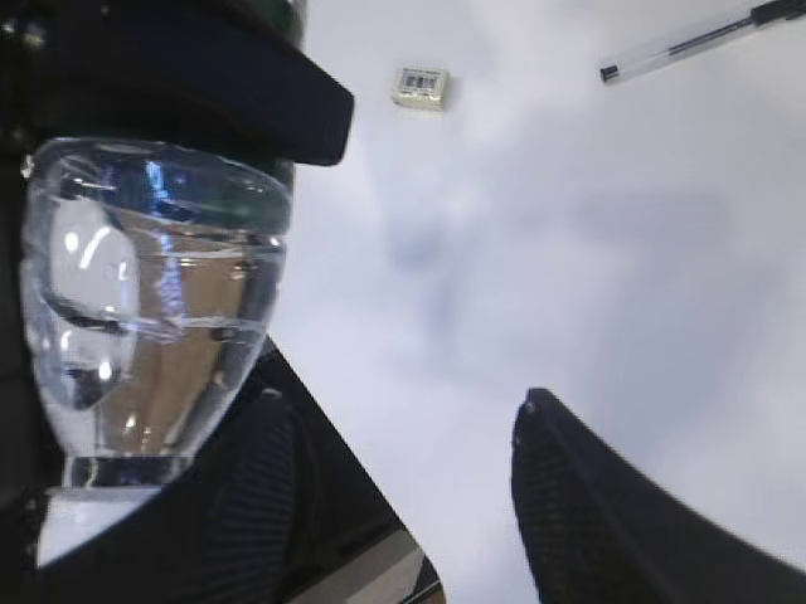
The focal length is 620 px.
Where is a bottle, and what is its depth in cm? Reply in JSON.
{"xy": [153, 303], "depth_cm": 13.0}
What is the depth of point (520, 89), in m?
0.376
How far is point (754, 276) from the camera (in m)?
0.332
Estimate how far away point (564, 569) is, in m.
0.089
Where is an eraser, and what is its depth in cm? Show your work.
Position in the image: (422, 86)
Endpoints: (394, 86), (449, 91)
Span in pixels = √((449 - 394)² + (91 - 86)²) = 55 px
Real span ≈ 3.5 cm
Distance from the camera = focal length · real span / span in pixels = 620 · 3.5 / 55 = 39.5 cm
